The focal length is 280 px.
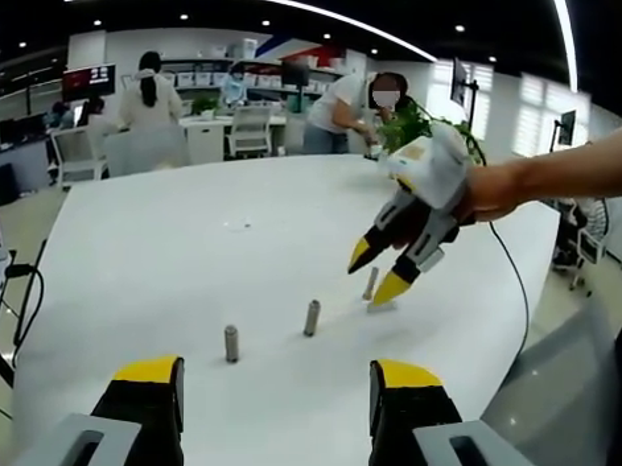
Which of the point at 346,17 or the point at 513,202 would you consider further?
the point at 346,17

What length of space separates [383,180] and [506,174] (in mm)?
918

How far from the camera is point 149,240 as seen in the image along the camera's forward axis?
52.4cm

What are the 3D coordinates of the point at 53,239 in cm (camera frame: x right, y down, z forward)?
(-61.9, 1.6, 46.3)

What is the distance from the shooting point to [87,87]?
2.027 m

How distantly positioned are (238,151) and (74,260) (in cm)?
281.9

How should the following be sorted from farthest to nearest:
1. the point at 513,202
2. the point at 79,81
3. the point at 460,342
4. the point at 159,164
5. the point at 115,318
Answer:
1. the point at 79,81
2. the point at 159,164
3. the point at 460,342
4. the point at 115,318
5. the point at 513,202

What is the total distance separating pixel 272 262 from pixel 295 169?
699mm

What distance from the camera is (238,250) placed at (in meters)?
0.540

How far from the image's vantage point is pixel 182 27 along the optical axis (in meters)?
4.144

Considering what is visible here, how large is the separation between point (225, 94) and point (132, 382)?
15.244ft

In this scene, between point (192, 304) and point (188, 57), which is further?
point (188, 57)

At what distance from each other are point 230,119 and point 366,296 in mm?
3173

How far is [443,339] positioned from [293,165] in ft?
3.195

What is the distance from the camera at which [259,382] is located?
289 mm

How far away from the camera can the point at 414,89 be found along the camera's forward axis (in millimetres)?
5696

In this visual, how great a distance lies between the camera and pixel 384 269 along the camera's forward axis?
0.536 metres

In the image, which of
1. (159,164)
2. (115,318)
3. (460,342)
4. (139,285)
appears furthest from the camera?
(159,164)

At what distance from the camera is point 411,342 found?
369 mm

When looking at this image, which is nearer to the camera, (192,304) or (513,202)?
(513,202)

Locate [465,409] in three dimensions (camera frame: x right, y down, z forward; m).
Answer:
(0.203, 0.221, 0.262)

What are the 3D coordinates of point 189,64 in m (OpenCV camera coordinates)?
(-2.315, -3.380, 4.415)

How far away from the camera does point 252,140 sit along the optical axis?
3069 millimetres
